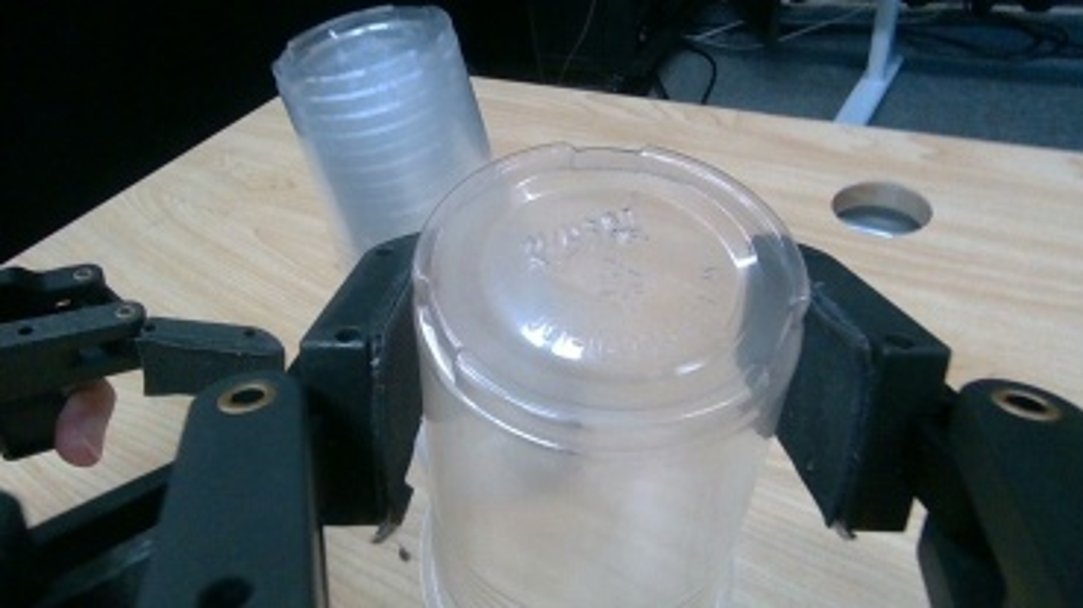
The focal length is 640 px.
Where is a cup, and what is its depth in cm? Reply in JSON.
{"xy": [371, 71], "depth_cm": 16.3}
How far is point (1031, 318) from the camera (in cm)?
28.4
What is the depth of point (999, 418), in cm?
6.4
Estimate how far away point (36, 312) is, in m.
0.18
